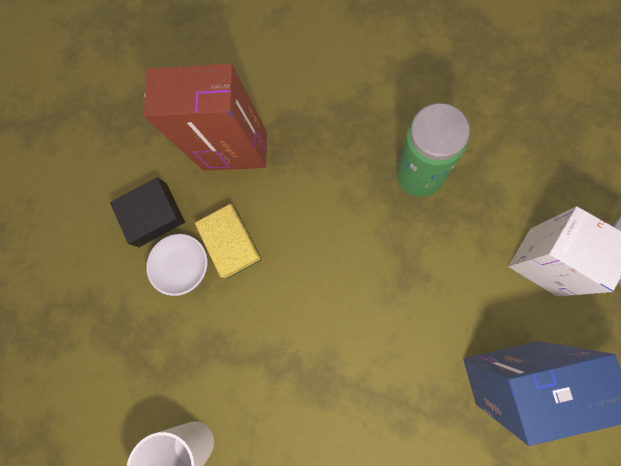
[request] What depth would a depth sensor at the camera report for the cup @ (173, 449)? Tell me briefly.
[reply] Maybe 20.6 inches.
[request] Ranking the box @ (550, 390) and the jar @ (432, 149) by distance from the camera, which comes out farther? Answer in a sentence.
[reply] That's the jar.
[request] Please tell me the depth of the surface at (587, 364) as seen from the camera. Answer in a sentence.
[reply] The depth is 13.4 inches.
